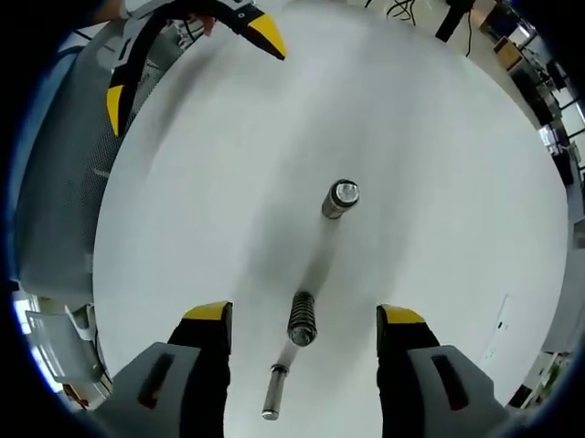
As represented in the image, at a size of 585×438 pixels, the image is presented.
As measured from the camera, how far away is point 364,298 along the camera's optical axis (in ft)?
0.464

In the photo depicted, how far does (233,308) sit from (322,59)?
26.9 cm

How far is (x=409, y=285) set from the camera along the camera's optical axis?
5.56 inches

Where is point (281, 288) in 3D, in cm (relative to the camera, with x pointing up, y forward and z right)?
(-5.1, 14.4, -1.5)

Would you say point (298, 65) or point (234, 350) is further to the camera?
point (298, 65)

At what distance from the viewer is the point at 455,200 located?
14.6 cm

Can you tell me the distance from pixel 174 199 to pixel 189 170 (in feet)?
0.101

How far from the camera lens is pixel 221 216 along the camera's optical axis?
0.149m

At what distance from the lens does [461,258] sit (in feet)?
0.463

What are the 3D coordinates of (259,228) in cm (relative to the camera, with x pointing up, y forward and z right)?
(-0.4, 14.8, -3.2)

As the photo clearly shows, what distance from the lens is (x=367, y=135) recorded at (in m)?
0.152

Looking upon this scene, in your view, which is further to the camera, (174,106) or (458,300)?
(174,106)

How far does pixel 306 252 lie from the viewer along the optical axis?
0.146 meters

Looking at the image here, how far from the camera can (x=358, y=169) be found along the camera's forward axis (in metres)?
0.150

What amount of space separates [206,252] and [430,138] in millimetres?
239

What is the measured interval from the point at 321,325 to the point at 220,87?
10.03 inches
